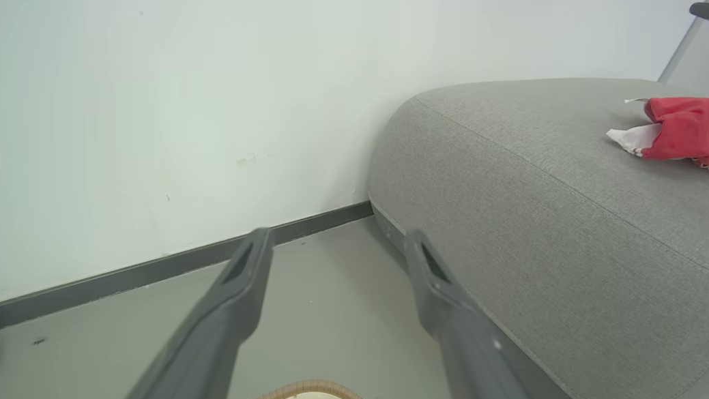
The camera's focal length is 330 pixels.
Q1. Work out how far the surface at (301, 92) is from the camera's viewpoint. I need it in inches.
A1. 21.0 in.

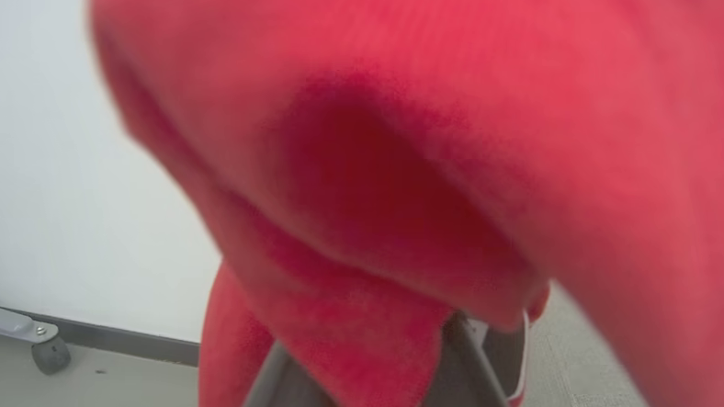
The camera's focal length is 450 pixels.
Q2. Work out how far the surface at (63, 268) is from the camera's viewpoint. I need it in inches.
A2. 29.4 in.

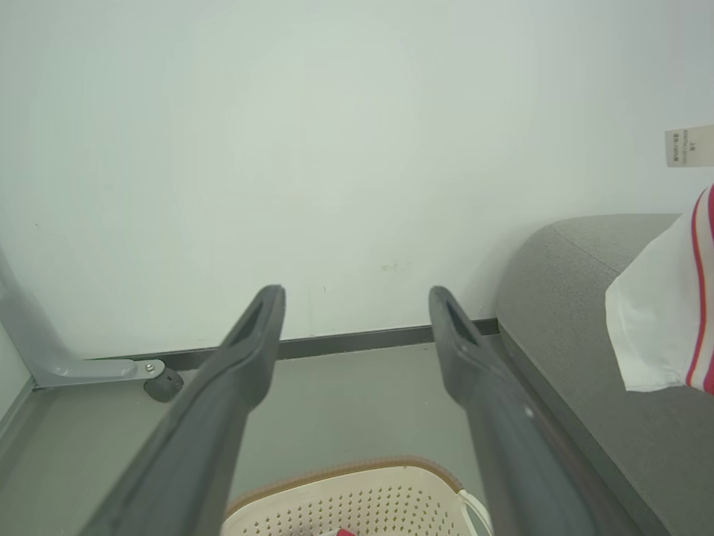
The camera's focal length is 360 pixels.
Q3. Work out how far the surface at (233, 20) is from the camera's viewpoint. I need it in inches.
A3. 18.1 in.

